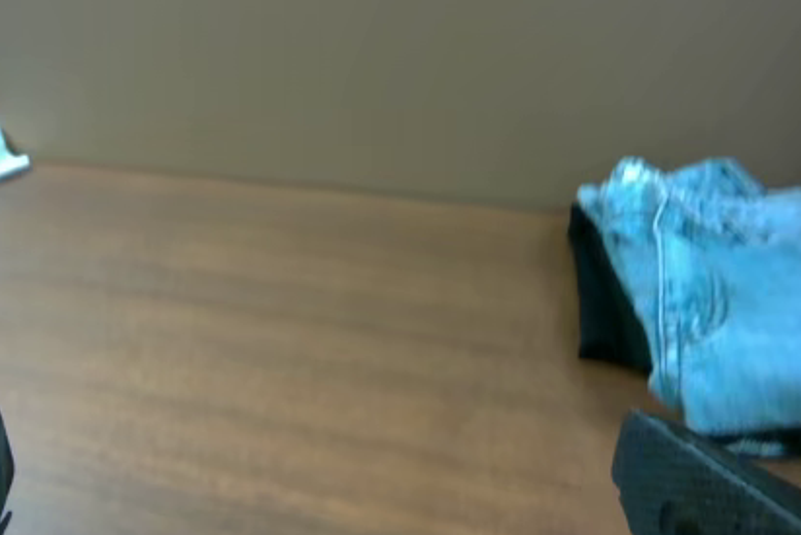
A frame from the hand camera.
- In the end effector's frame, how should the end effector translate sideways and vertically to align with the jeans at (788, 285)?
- right: 266 mm; down: 119 mm
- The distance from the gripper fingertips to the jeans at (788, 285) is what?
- around 377 mm
